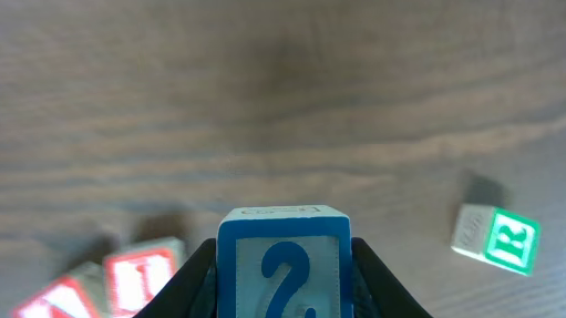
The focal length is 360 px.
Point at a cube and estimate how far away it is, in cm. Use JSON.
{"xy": [496, 236], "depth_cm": 19.6}
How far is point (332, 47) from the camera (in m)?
0.232
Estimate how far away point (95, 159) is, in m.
0.206
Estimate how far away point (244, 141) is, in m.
0.217
